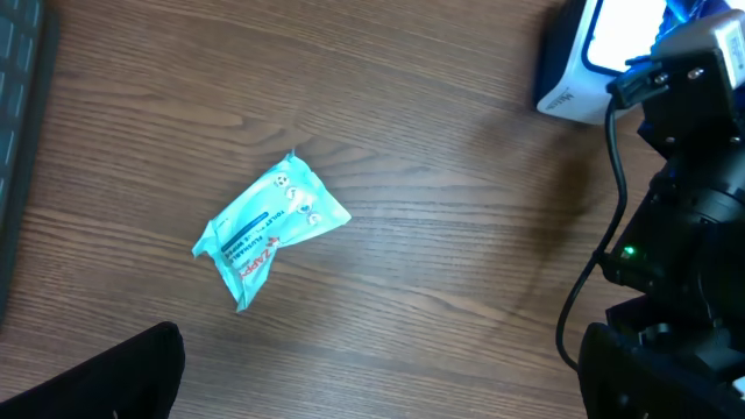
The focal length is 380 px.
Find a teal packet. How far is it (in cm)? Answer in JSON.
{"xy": [285, 210], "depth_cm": 32.8}
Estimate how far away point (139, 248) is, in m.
0.330
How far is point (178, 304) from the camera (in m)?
0.331
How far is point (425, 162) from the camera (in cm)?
38.2
